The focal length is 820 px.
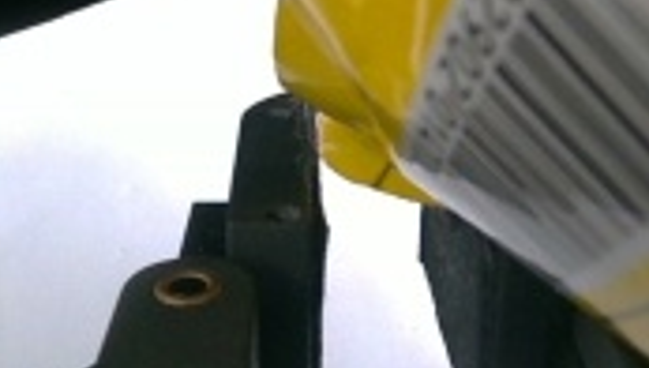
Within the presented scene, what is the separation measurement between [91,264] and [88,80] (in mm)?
95

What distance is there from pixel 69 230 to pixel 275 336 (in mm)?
220

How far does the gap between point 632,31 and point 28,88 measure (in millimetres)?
325

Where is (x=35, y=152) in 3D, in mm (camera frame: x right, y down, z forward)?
(-113, -13, 315)

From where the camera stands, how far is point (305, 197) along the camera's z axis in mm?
88

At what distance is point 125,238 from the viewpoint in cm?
28.3

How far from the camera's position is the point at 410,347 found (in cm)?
24.3

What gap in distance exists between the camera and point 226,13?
0.356 metres

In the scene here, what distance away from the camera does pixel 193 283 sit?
0.077 metres

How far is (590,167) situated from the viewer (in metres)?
0.060

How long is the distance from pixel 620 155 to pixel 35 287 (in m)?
0.251

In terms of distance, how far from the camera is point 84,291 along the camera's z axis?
27.0 centimetres

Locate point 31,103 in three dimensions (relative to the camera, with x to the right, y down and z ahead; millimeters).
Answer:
(-121, -34, 334)

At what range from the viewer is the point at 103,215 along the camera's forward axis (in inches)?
11.44

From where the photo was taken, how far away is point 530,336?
0.279 ft

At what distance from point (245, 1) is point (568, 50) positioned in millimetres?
316

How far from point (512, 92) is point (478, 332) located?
3.4 centimetres

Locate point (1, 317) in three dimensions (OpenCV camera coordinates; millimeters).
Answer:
(-106, 43, 269)
